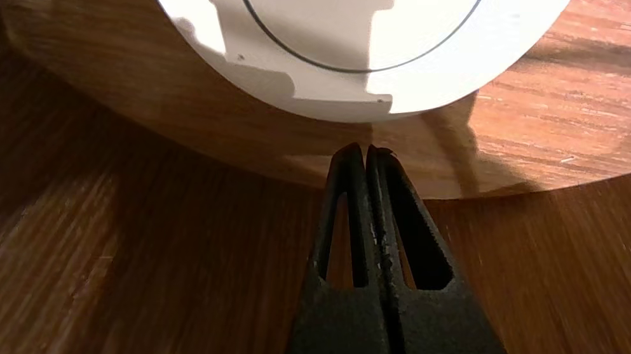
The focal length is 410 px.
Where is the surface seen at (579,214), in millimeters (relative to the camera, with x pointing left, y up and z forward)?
(-111, -16, 171)

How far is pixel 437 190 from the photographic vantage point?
0.187m

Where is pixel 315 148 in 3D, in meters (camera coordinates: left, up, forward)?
(0.000, 0.012, 0.169)

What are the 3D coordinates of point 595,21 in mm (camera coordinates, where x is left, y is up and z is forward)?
(-89, 49, 126)

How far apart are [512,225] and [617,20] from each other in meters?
0.088

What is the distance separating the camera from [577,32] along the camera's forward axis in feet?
0.423

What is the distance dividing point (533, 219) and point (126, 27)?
17.7 centimetres

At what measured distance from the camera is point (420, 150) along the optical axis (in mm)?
168

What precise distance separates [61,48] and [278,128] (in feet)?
0.271

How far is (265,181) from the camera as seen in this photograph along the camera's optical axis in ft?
0.598

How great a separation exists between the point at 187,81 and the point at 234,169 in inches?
1.81

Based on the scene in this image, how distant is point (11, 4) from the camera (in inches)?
5.25

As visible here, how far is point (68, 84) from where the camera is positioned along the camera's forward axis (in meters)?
0.155

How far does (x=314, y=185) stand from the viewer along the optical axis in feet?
0.604

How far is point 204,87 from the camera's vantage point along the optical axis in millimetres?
152

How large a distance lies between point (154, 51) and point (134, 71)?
0.52 inches

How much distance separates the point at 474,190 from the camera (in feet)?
0.609

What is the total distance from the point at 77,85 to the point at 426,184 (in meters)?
0.149
